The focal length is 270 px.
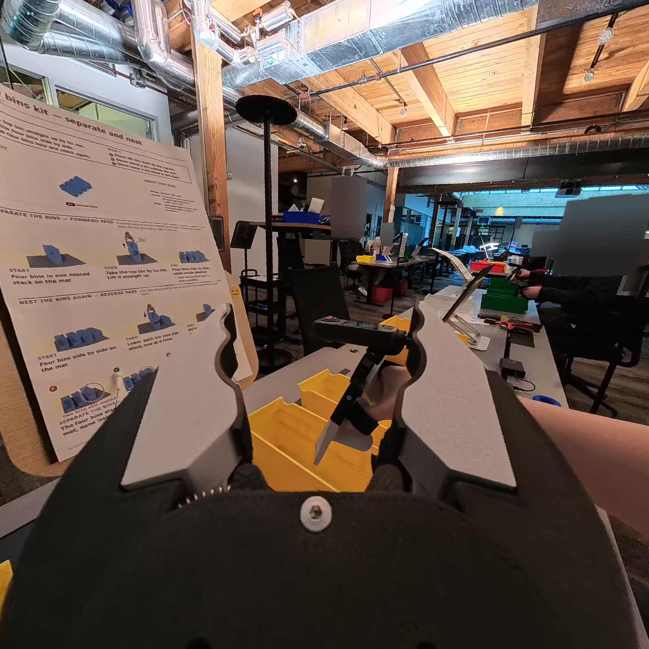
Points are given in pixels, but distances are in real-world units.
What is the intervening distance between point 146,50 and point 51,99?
3.955ft

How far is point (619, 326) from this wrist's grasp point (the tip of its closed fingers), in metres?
2.398

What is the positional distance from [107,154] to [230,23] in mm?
3212

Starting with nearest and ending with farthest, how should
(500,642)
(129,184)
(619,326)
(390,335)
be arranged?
(500,642)
(390,335)
(129,184)
(619,326)

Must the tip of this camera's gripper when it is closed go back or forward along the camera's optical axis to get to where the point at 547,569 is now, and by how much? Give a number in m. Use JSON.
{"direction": "back", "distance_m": 0.106}

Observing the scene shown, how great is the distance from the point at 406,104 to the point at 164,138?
412.5cm

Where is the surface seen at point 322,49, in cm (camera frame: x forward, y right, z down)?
(230.0, -1.9, -232.0)

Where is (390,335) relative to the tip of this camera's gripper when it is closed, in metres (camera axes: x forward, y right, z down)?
(0.175, 0.080, 0.027)

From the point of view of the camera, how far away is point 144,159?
43.7cm

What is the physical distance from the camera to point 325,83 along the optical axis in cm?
383.9

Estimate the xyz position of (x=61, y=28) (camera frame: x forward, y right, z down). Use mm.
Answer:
(2240, -2162, -2434)

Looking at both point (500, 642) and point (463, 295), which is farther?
point (463, 295)

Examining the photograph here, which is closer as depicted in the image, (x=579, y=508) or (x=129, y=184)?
(x=579, y=508)

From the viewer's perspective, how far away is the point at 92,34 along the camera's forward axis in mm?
2294

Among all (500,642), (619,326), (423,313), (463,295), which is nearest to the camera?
(500,642)

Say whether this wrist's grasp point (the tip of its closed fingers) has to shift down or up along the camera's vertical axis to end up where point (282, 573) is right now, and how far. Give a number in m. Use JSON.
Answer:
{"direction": "down", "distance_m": 0.054}

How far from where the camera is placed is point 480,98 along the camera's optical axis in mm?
4574

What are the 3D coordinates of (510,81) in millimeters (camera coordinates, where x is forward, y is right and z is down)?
(4019, 2746, -3585)

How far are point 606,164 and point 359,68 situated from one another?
4469 mm

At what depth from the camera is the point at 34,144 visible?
12.98 inches

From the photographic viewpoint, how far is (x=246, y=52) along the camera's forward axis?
2.409 metres

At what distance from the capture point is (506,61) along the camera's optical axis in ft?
11.679

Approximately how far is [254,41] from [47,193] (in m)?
3.180

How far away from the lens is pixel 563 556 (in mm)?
48

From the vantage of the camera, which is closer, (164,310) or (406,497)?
(406,497)

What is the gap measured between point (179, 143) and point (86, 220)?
4.824 m

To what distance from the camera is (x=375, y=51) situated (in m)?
2.275
